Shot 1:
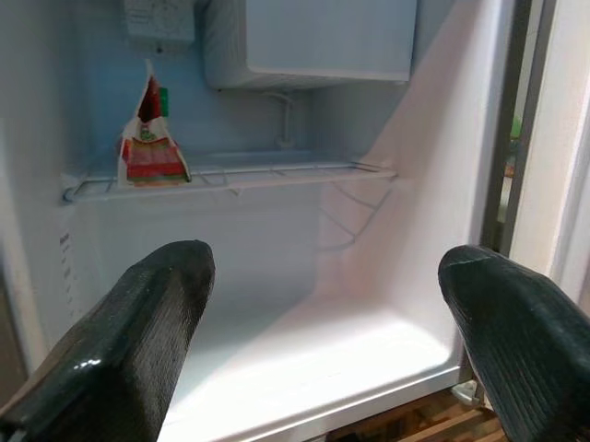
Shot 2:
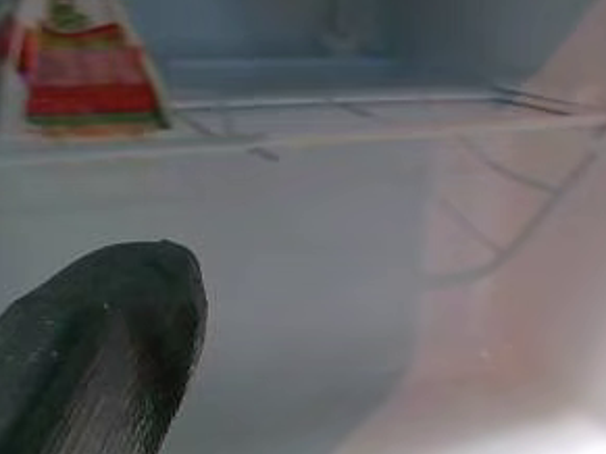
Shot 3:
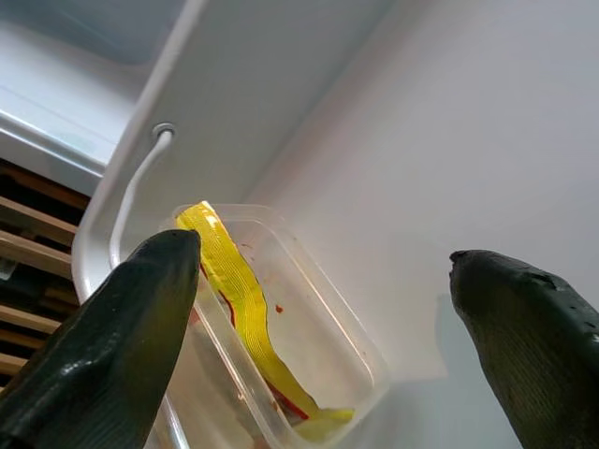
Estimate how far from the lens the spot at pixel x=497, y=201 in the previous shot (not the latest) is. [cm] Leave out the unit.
51.4
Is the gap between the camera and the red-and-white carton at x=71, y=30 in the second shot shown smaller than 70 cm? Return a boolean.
True
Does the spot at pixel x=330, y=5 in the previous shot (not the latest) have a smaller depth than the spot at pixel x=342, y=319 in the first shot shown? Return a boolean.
False
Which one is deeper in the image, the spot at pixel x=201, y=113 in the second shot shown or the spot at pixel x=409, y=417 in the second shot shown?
spot at pixel x=409, y=417 in the second shot shown
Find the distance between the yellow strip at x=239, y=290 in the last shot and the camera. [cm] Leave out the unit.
12.3
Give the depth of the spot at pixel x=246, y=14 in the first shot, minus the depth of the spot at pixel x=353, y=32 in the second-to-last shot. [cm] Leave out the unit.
-28.1
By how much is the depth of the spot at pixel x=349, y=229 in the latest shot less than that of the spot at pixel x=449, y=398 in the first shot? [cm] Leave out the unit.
23.8
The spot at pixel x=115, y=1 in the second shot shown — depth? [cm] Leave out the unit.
33.8
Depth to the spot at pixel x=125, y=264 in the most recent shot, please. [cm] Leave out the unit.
7.4
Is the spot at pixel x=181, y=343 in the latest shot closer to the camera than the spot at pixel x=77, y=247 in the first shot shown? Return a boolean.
True
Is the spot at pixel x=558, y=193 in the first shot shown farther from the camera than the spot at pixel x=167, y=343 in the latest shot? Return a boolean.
True
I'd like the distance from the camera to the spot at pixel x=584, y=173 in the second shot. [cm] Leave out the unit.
45.5
